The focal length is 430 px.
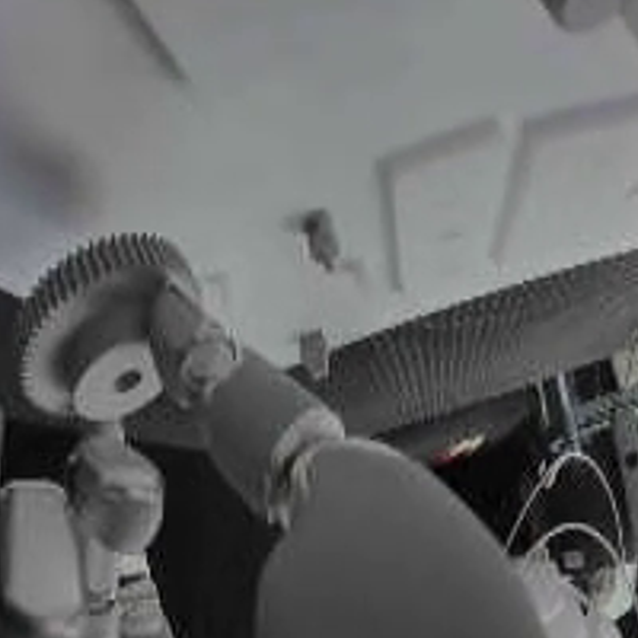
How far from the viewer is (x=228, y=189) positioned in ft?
0.546

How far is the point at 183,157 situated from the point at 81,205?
4.0 centimetres

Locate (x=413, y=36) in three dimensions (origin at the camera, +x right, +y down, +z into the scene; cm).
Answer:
(3.1, -6.9, 12.8)

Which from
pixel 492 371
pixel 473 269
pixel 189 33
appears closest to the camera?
pixel 189 33

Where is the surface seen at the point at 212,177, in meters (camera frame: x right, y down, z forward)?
(-0.037, -0.043, 0.157)

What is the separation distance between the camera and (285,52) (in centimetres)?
12.0

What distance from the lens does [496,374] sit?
589mm

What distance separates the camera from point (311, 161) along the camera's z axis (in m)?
0.167

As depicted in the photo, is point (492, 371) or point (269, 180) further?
point (492, 371)

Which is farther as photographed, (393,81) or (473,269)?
(473,269)

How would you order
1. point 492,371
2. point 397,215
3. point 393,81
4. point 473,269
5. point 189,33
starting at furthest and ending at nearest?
point 492,371 > point 473,269 > point 397,215 > point 393,81 > point 189,33

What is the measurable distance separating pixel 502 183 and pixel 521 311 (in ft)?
0.690

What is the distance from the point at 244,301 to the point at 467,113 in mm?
138

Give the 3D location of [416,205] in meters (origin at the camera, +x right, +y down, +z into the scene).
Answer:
(0.044, -0.042, 0.199)

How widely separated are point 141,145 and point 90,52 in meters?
0.035

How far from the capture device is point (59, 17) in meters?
0.089

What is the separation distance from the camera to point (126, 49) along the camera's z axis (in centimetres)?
10.5

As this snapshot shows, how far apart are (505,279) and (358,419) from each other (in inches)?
13.87

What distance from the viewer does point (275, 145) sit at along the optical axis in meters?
0.154

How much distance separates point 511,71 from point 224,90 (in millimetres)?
98

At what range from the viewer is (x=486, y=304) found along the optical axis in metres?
0.354

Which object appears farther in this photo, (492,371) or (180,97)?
(492,371)

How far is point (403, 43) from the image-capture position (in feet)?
0.422
